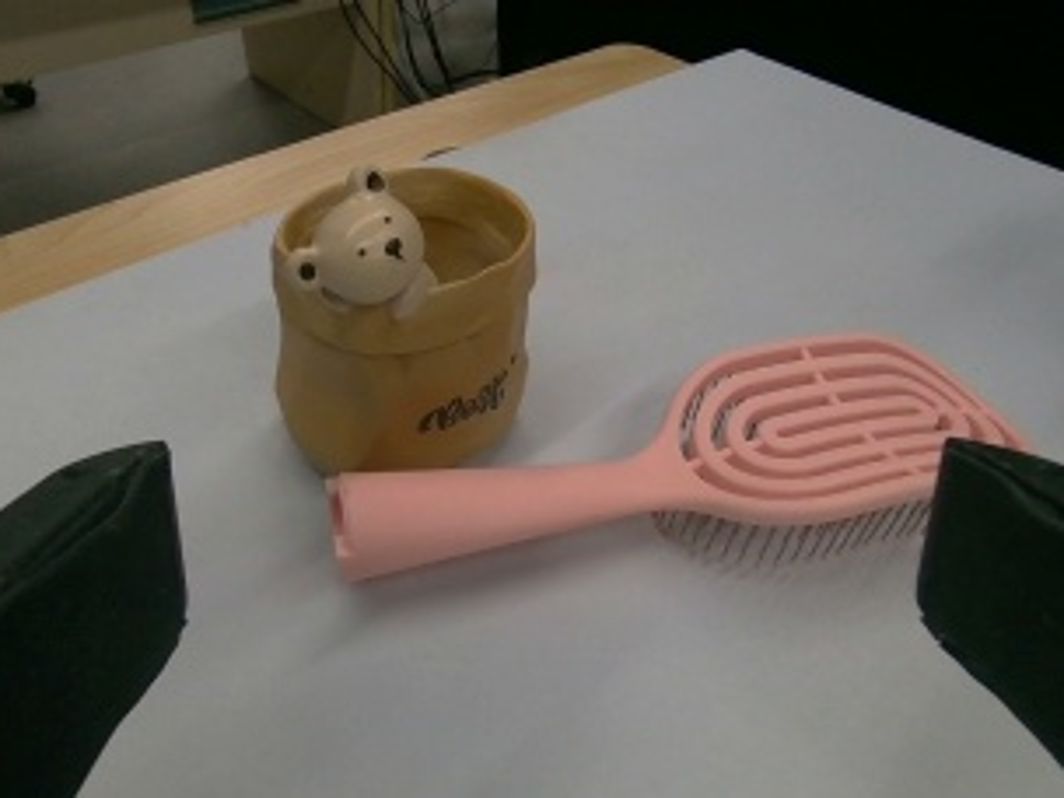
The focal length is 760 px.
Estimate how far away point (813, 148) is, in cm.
44.1
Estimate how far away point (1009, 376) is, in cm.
30.5
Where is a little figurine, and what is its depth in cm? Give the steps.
Position in the image: (362, 267)
Opposite edges: (326, 218), (427, 293)
Span in pixels = √((427 - 326)² + (293 - 218)²) = 126 px
Real span ≈ 3.2 cm
Distance = focal length × real span / span in pixels = 760 × 3.2 / 126 = 19.3 cm
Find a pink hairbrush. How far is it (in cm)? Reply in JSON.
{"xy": [792, 453], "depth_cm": 22.8}
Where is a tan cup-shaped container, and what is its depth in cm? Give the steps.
Position in the image: (400, 390)
Opposite edges: (281, 320), (526, 320)
Span in pixels = 526 - 281 = 245 px
Real span ≈ 7.3 cm
Distance = focal length × real span / span in pixels = 760 × 7.3 / 245 = 22.6 cm
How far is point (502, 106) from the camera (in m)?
0.51
